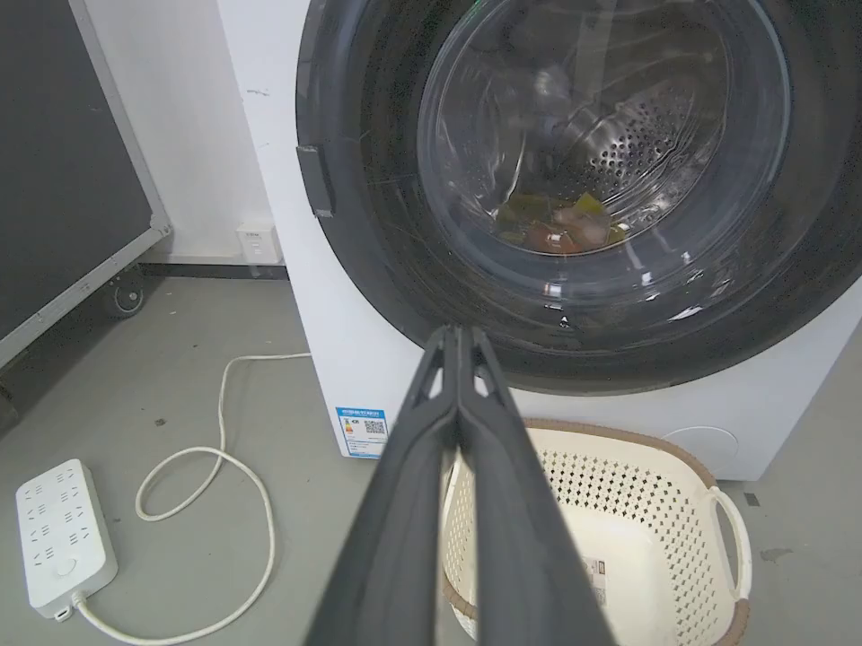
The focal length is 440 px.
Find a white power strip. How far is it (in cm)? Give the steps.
Position in the image: (69, 559)
Opposite edges: (23, 552), (106, 528)
Size in the image = sqrt((106 - 23)**2 + (552 - 528)**2) = 86 px
Real size ~ 11.1 cm
Depth = focal length * real size / size in the image = 440 * 11.1 / 86 = 56.8 cm
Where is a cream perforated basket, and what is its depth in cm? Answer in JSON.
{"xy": [640, 499], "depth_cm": 57.4}
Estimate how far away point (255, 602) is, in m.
0.537
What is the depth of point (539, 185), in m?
0.436
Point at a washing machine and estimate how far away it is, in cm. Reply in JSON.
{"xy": [608, 178], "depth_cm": 42.3}
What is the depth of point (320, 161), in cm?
36.7
